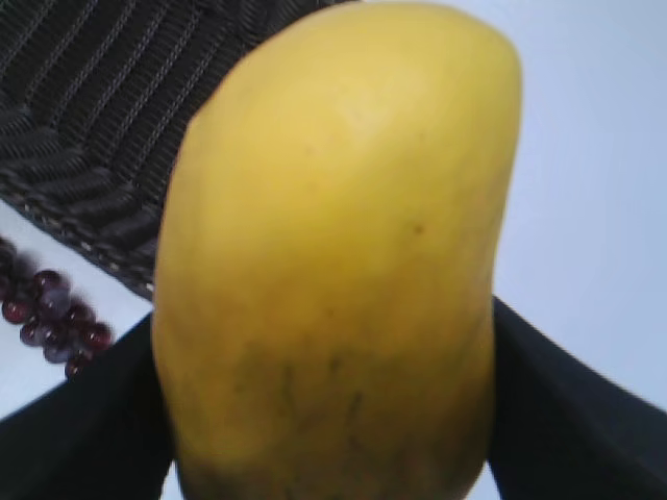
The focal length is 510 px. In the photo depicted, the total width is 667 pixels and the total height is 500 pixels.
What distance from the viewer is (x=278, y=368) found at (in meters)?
0.073

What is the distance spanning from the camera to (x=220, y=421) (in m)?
0.079

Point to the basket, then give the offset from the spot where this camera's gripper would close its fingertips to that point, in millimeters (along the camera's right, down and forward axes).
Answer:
(95,126), offset (-163, -97, 230)

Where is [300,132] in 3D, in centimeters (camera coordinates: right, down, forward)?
(-0.4, -1.3, 6.5)

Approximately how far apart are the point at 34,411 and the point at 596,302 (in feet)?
1.313

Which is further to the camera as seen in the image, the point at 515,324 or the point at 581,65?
the point at 581,65

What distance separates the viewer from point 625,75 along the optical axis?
0.384 meters

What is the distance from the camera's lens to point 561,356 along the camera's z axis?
9.0 centimetres

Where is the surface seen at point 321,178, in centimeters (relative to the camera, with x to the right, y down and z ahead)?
(-0.2, -0.7, 6.5)

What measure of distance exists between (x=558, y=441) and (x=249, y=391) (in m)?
0.046

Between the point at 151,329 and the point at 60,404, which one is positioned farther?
the point at 151,329

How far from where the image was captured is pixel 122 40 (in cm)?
34.9

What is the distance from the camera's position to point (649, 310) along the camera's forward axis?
1.302 feet

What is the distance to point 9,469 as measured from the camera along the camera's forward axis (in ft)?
0.199

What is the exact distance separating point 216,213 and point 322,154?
0.055 ft

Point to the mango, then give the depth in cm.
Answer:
(339,261), 6.8 cm

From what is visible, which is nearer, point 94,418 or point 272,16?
point 94,418

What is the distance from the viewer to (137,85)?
0.352m
